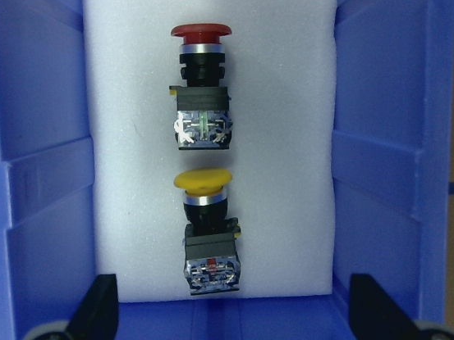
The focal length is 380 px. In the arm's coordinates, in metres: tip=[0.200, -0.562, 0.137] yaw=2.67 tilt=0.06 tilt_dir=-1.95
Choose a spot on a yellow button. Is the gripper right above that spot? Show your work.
Yellow button: pixel (202, 182)
Spot straight below the gripper: (228, 224)
Gap right in the image ≈ -0.017 m
Gap up in the image ≈ 0.029 m
Image right, in the arm's axes = (cos(yaw), sin(yaw)) = (cos(2.67), sin(2.67)) = (-0.891, 0.454)
Image up, in the arm's axes = (-sin(yaw), cos(yaw)) = (-0.454, -0.891)
Move = gap right × image right + gap up × image up = -0.017 × (-0.891, 0.454) + 0.029 × (-0.454, -0.891) = (0.002, -0.034) m
New position = tip + move = (0.200, -0.562) + (0.002, -0.034) = (0.202, -0.596) m
Distance to move = √(0.002² + (-0.034)²) = 0.034 m
Lined up (within 0.02 m)? 0.034 ≥ 0.02, so no
